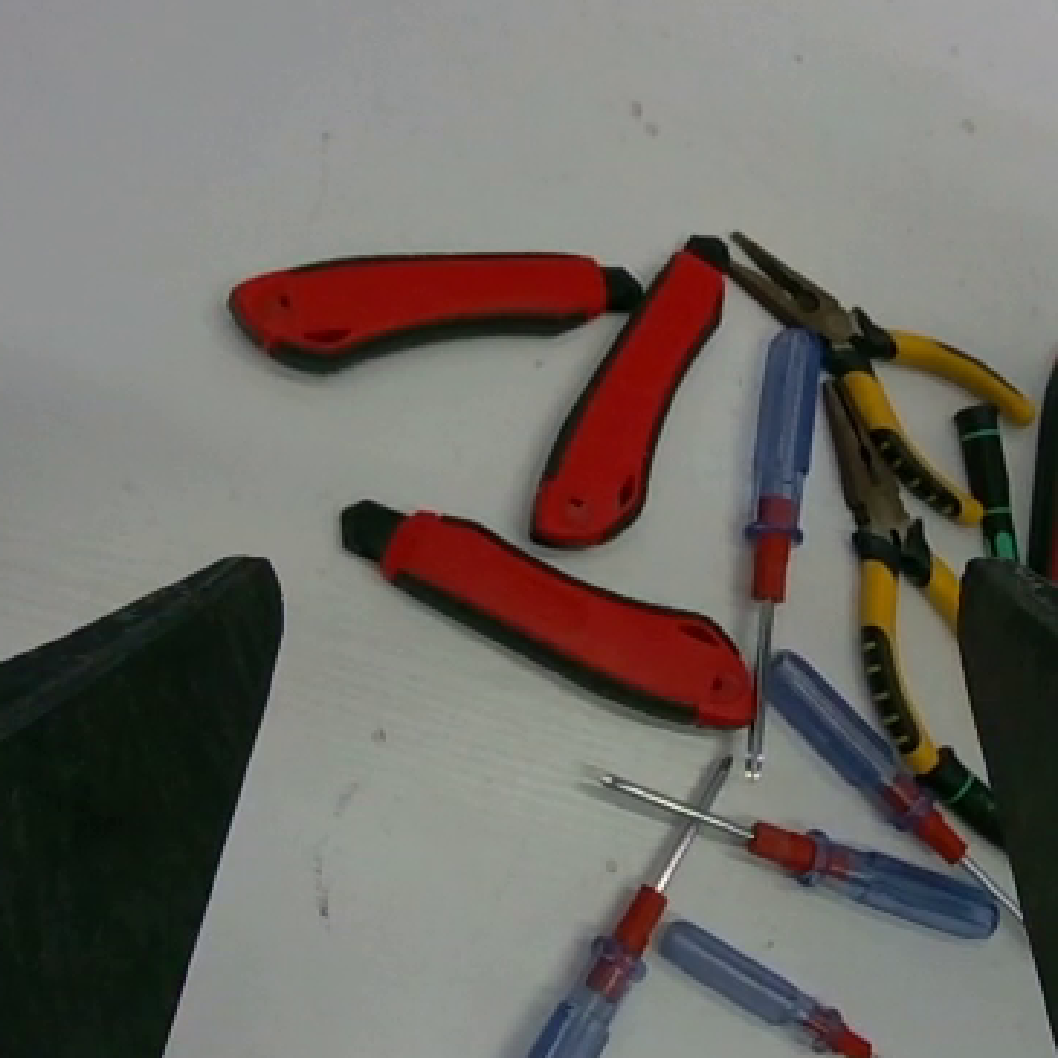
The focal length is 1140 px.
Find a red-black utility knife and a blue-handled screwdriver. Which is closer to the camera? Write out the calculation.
Red-black utility knife: at (320, 317), depth ≈ 39.7 cm
Blue-handled screwdriver: at (789, 375), depth ≈ 46.7 cm
Compare the depths: 39.7 < 46.7
Closer to the camera: red-black utility knife
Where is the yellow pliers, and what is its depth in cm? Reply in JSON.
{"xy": [856, 340], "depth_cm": 49.1}
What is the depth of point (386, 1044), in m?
0.349
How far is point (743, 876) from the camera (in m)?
0.405
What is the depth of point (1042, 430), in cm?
51.8
